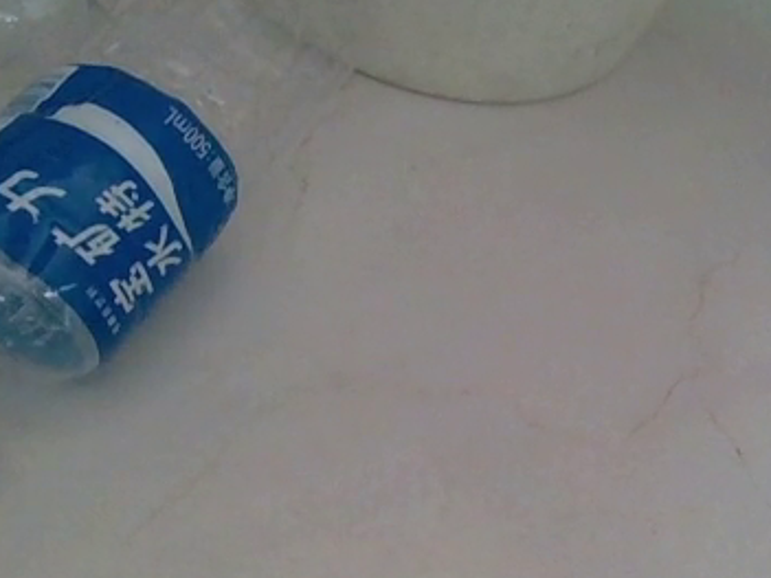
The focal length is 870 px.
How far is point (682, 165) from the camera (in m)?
0.379
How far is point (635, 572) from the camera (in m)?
0.289
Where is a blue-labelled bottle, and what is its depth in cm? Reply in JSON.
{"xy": [42, 245], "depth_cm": 20.3}
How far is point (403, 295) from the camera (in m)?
0.305
